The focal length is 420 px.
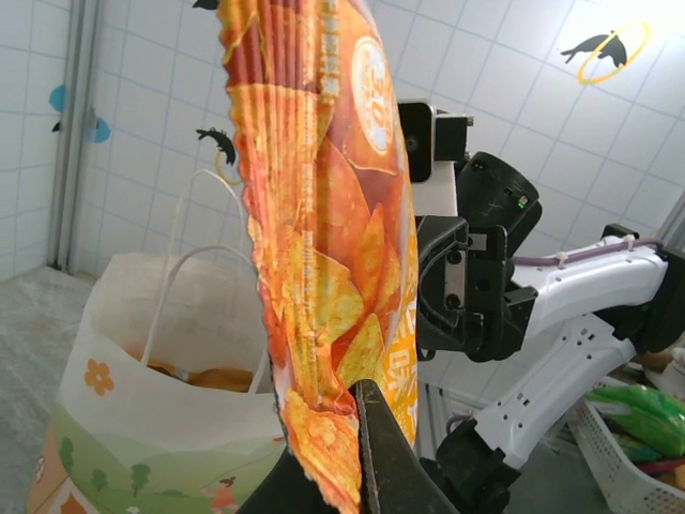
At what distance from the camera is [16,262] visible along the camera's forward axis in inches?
29.31

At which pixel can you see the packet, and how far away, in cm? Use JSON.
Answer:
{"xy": [322, 214], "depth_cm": 7.4}

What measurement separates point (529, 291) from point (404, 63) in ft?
1.57

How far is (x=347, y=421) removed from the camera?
0.231 ft

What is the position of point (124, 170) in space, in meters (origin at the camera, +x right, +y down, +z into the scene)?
(-0.403, -0.164, 0.775)

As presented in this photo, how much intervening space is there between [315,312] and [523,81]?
0.73 meters

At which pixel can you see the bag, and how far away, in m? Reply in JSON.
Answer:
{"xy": [140, 419], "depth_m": 0.281}

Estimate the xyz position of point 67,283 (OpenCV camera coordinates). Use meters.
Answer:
(-0.496, 0.044, 0.755)

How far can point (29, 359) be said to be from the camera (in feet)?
1.87

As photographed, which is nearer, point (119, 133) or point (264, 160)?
point (264, 160)

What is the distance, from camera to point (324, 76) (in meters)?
0.07

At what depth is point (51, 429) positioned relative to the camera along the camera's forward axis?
0.30 metres

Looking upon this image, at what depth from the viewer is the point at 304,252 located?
2.76 inches

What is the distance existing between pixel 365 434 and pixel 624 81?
79.6cm

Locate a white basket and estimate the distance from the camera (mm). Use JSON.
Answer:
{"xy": [610, 451], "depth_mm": 690}

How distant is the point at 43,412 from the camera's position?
50.3cm

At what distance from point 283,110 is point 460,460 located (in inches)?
20.77

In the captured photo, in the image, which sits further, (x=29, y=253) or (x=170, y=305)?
(x=29, y=253)

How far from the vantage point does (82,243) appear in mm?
831

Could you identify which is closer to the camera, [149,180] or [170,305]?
[170,305]
